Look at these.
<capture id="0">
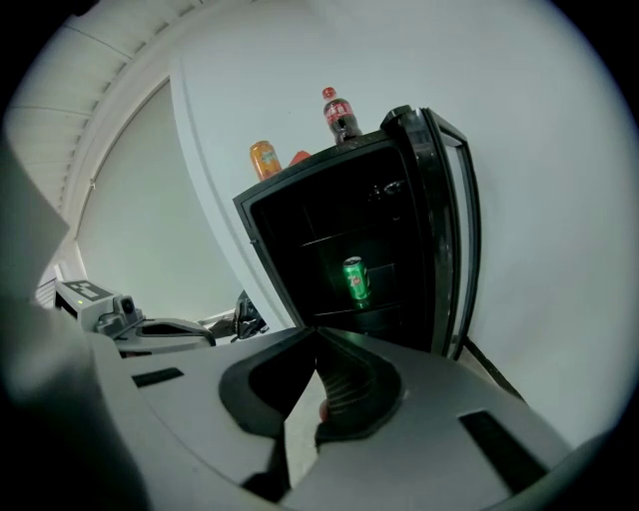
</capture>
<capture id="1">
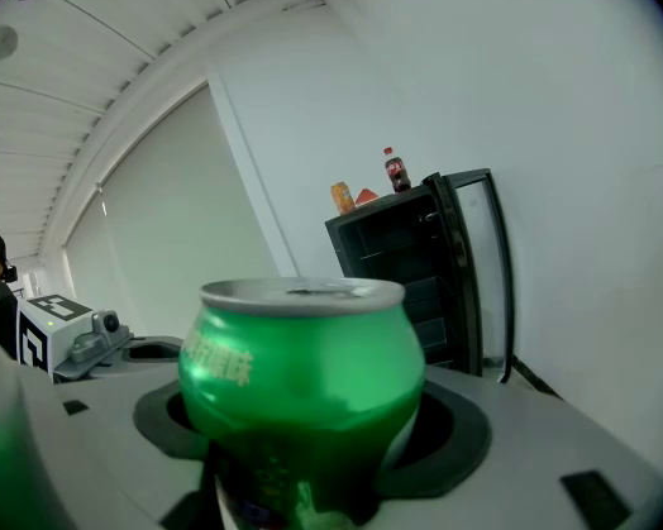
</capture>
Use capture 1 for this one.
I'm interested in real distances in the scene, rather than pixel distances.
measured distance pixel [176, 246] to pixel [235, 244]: 566 mm
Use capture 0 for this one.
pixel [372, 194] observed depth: 303 mm
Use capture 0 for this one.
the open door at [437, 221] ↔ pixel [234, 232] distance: 787 mm
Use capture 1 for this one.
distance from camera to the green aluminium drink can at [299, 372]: 69 mm
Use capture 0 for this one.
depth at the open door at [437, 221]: 204 mm
